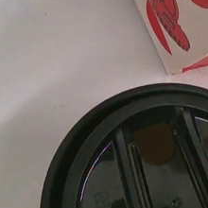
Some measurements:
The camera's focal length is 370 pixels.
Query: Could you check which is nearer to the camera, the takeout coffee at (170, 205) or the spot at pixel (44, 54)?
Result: takeout coffee at (170, 205)
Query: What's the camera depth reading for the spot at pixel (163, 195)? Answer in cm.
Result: 11.9
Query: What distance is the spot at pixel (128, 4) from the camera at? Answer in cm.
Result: 27.8
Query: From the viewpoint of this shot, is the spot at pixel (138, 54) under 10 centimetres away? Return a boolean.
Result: false
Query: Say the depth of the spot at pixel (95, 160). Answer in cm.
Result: 12.4
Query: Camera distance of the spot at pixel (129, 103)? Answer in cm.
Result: 13.1
